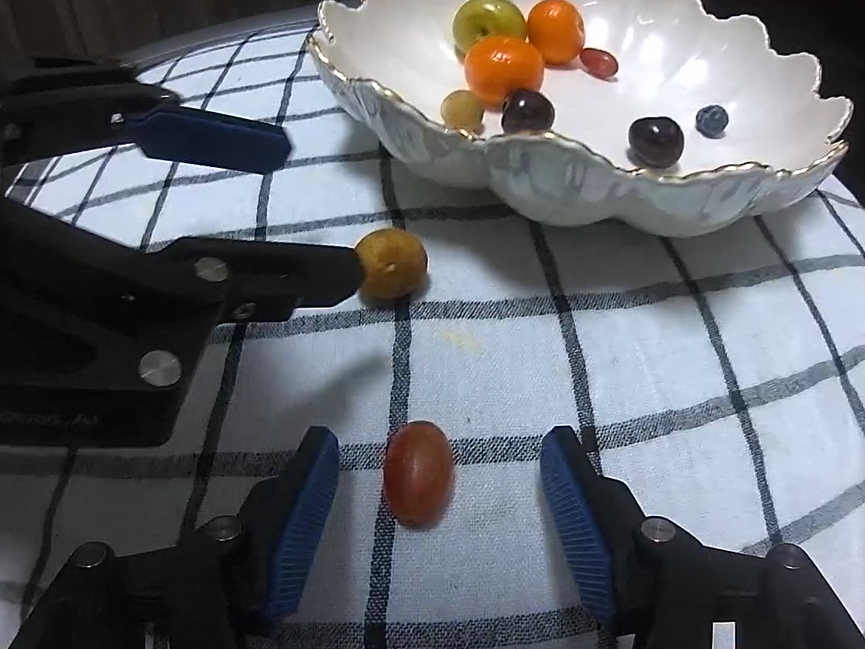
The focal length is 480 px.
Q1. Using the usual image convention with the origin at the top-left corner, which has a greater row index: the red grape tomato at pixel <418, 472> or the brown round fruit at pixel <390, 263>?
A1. the red grape tomato

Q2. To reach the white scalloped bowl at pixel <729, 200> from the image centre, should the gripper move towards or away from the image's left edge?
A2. away from

